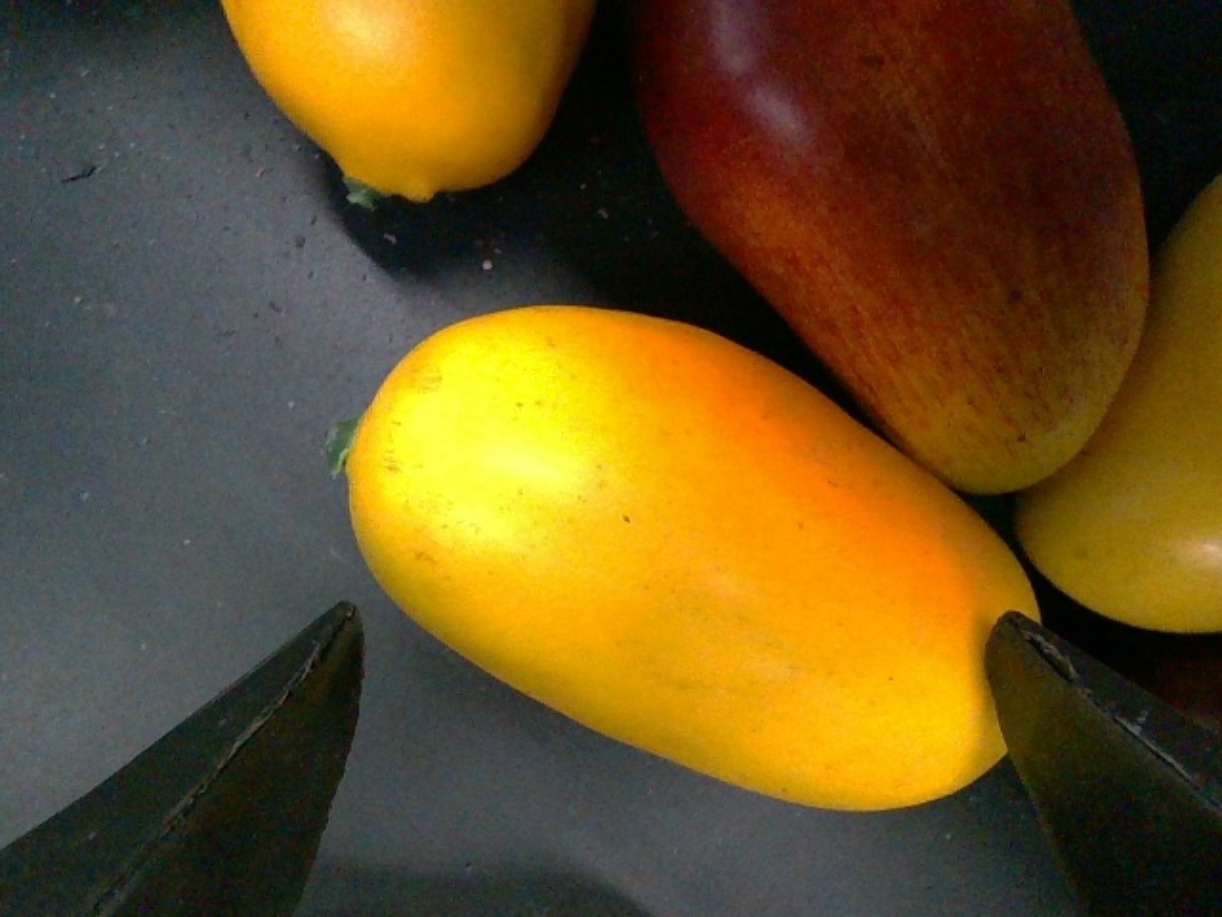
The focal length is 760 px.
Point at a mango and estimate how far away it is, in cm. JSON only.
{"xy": [669, 553], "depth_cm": 9.1}
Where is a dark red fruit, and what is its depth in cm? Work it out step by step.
Location: (919, 213)
Edge pixels: (716, 247), (1146, 247)
Apparent size = 1146 - 716 = 430 px
True size ≈ 5.8 cm
Distance = focal length × true size / apparent size = 760 × 5.8 / 430 = 10.3 cm
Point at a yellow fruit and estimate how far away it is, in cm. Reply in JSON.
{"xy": [411, 77], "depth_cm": 9.4}
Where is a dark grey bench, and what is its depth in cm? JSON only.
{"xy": [153, 383], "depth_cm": 13.4}
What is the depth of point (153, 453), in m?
0.135
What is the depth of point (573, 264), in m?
0.139
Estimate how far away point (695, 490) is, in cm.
9.2
